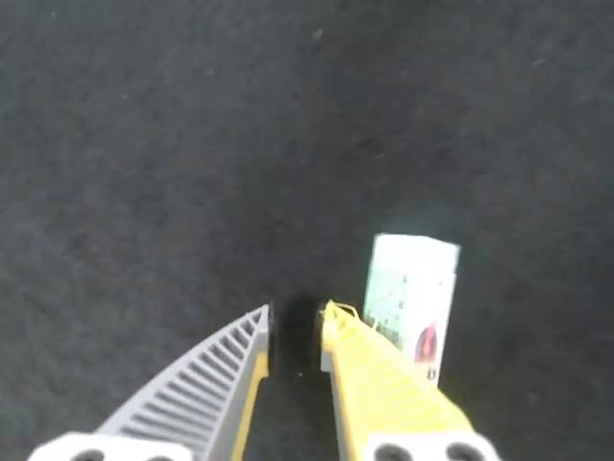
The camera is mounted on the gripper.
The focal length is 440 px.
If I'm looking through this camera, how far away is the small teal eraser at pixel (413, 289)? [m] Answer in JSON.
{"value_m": 0.129}

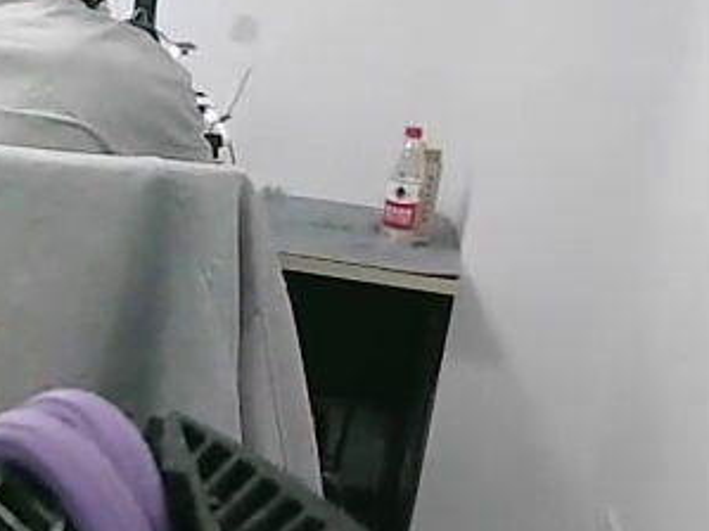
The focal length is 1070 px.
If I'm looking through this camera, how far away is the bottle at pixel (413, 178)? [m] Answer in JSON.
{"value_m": 1.984}

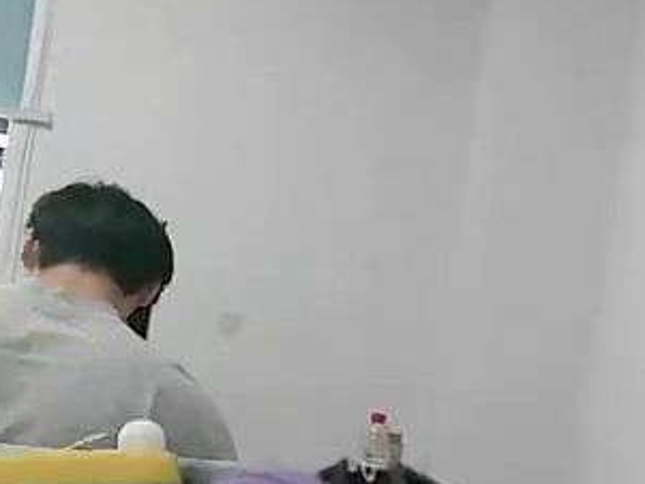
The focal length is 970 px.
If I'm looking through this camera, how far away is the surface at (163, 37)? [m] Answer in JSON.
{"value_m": 2.265}

